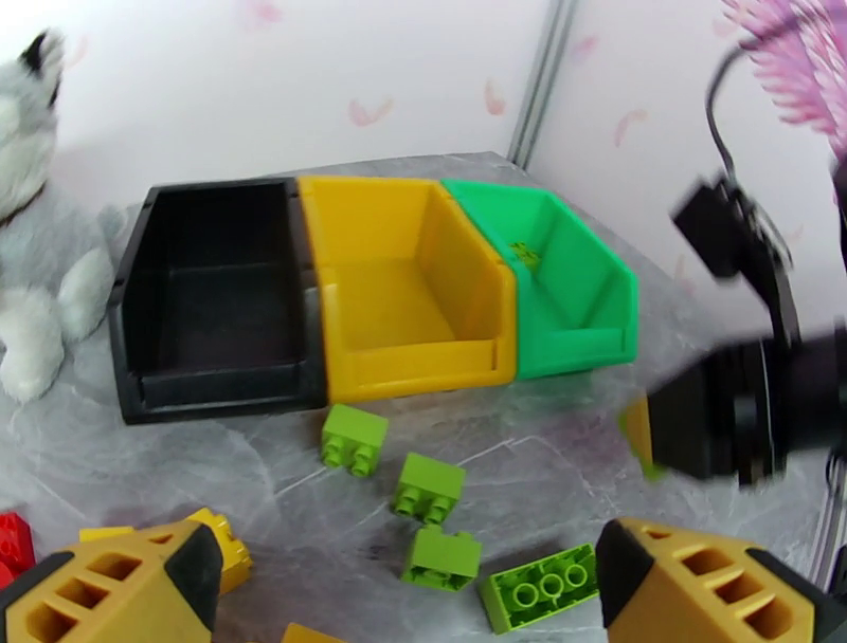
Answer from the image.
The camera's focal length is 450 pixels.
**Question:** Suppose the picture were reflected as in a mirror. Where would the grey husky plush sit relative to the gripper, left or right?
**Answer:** Right

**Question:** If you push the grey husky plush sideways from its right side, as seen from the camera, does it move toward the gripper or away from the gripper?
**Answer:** Away from the gripper

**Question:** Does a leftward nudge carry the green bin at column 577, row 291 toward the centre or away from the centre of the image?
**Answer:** Toward the centre

